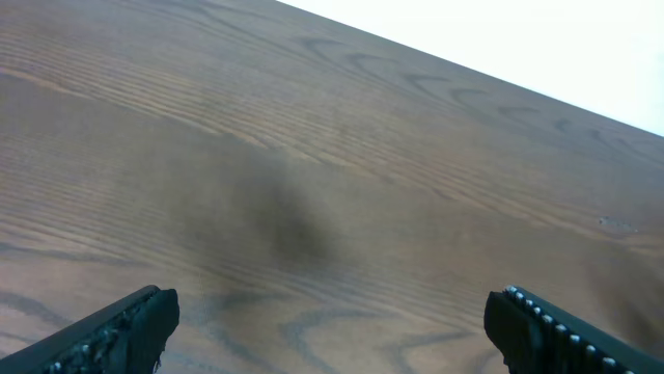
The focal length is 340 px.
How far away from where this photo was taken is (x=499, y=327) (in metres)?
0.09

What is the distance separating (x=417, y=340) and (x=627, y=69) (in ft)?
2.28

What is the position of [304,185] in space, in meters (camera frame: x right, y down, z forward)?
(-0.039, -0.003, 0.431)

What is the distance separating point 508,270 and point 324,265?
0.26m

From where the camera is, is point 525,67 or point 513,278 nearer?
point 513,278

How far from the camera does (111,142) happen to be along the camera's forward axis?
38.8 centimetres

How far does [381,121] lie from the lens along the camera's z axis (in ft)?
1.76

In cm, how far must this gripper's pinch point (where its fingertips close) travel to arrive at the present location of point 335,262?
29.8

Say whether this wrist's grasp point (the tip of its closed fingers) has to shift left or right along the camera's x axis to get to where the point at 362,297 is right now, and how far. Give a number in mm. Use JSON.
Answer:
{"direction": "right", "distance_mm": 32}

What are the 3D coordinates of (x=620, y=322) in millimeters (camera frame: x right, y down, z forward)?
(391, 184, 456)

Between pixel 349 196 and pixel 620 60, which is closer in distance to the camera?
pixel 349 196

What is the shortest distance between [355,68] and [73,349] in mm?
585

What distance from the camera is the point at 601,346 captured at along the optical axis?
0.06m

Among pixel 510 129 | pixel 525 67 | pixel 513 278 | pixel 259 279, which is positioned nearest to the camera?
pixel 259 279

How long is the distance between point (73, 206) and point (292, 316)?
0.25 metres

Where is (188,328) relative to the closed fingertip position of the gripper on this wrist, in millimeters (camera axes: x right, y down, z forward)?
(-136, 98, 217)

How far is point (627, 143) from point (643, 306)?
39.5 centimetres

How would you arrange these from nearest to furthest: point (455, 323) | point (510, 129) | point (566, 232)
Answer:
1. point (455, 323)
2. point (566, 232)
3. point (510, 129)

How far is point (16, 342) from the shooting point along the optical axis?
0.27 m

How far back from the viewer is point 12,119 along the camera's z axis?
37.0 centimetres

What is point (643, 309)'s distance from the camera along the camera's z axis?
0.48m

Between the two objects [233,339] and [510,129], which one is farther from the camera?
[510,129]

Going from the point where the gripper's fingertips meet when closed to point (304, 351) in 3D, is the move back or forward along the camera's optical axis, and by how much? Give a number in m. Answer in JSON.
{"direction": "forward", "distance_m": 0.235}

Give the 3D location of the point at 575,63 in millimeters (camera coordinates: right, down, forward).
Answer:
(477, -245, 663)

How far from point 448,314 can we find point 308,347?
6.71 inches

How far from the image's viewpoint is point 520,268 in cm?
45.8

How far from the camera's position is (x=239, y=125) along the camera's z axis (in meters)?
0.45
